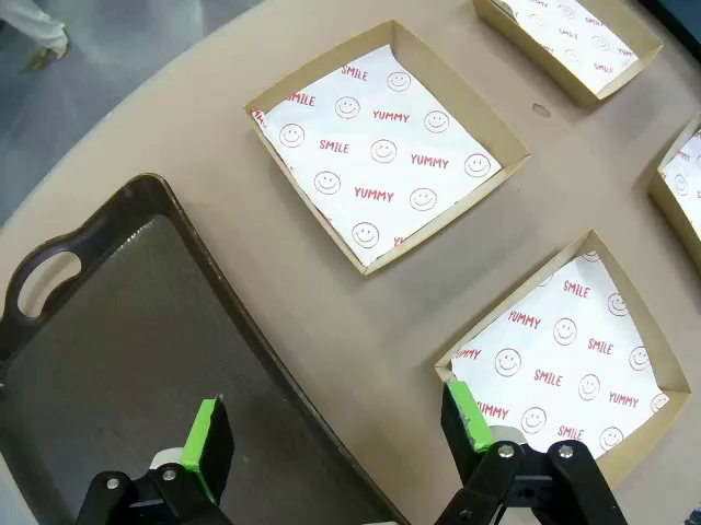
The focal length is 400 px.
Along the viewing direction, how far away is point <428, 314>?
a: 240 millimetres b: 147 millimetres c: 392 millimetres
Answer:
a
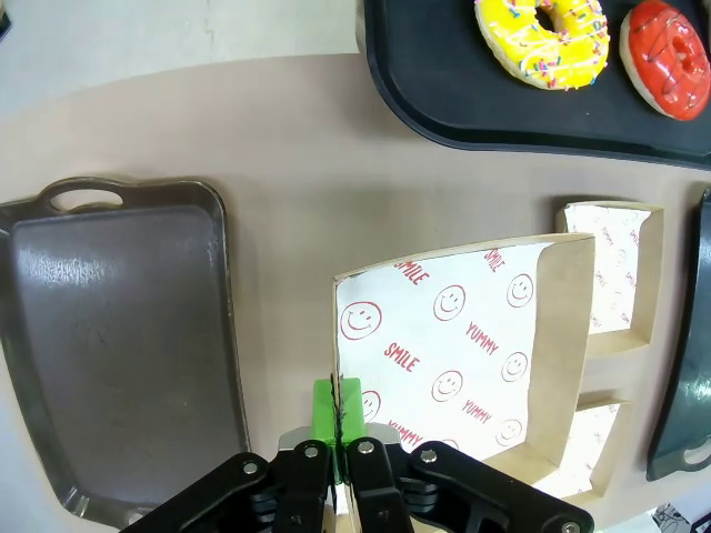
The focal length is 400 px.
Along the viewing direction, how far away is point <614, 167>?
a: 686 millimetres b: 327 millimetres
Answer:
b
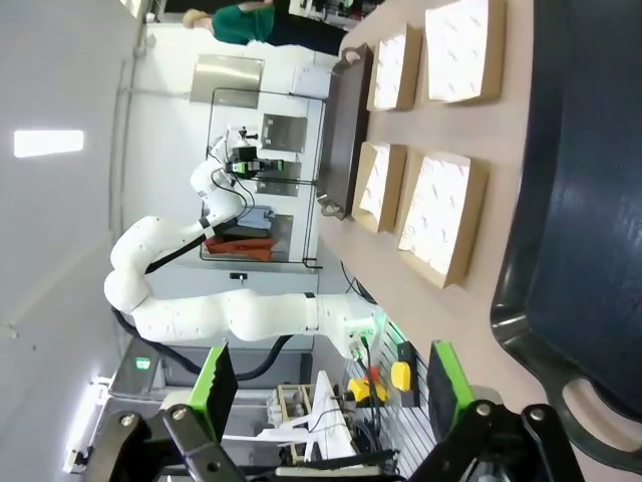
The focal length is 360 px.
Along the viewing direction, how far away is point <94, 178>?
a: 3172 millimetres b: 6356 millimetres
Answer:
a
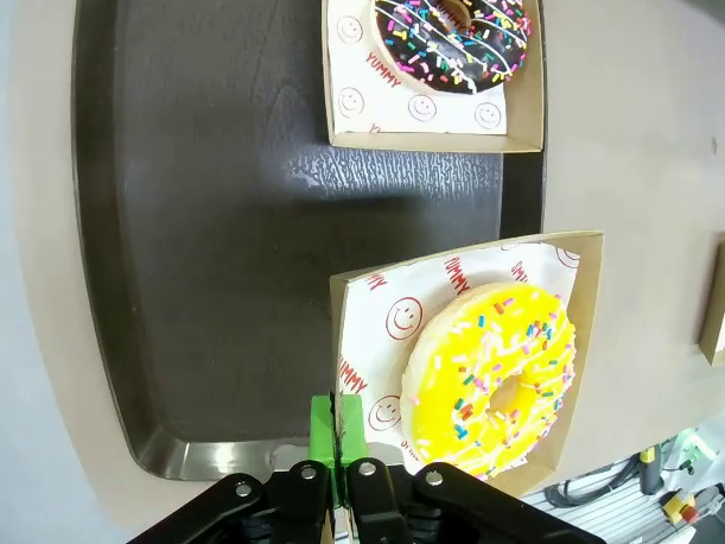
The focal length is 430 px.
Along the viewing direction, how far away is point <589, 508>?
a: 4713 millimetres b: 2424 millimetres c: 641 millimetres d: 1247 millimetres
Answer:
c
